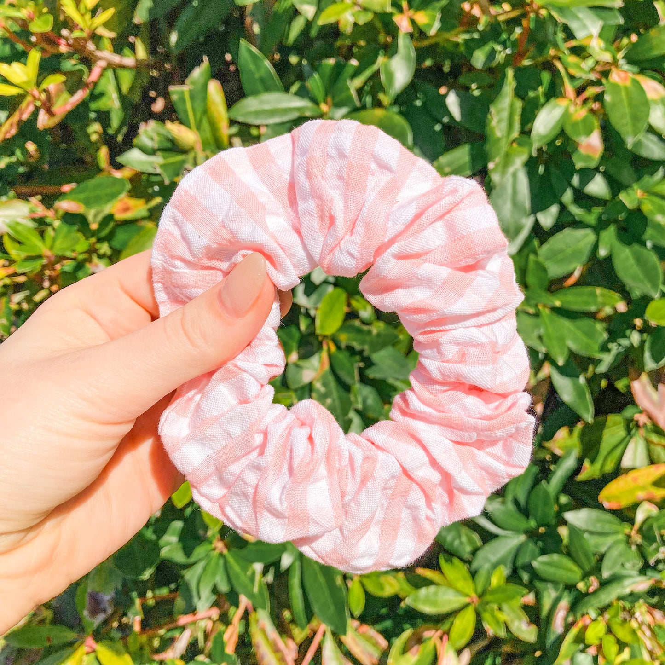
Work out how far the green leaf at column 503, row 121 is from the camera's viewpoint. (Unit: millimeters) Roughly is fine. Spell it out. two hundred thirty-five millimetres
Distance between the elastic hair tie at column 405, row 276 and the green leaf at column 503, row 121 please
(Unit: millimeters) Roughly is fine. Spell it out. sixty-five millimetres
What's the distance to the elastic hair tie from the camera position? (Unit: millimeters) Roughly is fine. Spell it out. two hundred ten millimetres
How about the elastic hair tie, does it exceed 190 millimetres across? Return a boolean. false
